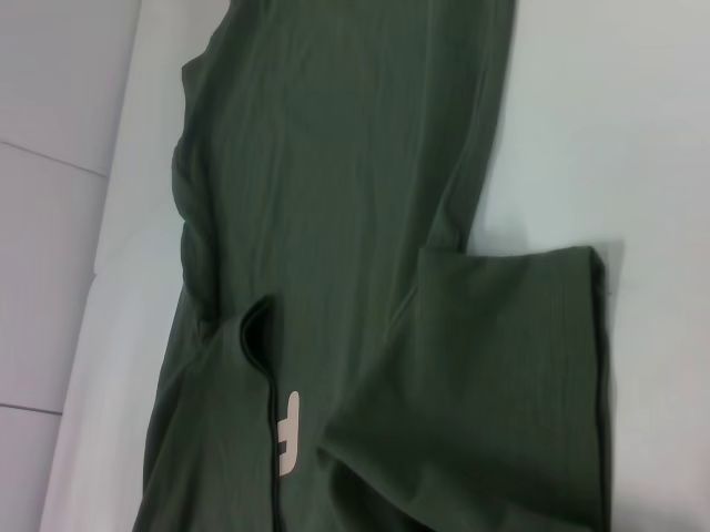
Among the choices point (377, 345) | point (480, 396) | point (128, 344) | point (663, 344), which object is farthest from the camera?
point (128, 344)

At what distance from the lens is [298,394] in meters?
0.405

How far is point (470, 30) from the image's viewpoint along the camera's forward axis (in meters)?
0.343

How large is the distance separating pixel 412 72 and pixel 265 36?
263 mm

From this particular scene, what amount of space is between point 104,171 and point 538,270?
3.229 feet

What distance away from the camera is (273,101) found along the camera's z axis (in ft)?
1.833

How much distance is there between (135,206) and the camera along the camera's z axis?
89.3cm

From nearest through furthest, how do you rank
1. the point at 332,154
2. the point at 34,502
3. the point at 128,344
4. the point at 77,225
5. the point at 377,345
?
the point at 377,345, the point at 332,154, the point at 128,344, the point at 34,502, the point at 77,225

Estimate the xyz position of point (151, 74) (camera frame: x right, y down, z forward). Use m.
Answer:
(-0.318, -0.296, 1.026)

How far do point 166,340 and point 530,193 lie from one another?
0.451 meters

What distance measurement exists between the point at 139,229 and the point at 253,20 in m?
0.331

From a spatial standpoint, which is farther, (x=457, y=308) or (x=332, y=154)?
(x=332, y=154)

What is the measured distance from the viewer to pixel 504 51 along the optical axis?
326mm

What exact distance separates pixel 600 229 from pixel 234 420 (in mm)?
292

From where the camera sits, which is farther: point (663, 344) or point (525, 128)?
point (525, 128)

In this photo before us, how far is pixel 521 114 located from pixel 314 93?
0.227m

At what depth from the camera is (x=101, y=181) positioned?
3.606 ft

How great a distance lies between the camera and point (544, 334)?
10.26 inches

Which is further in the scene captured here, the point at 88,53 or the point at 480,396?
the point at 88,53

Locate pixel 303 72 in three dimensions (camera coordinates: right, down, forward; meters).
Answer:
(-0.045, -0.153, 0.523)

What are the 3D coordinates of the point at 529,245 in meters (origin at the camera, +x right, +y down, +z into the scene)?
(0.070, -0.010, 0.280)

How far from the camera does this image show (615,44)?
0.269 m

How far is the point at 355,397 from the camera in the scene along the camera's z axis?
31.8 centimetres
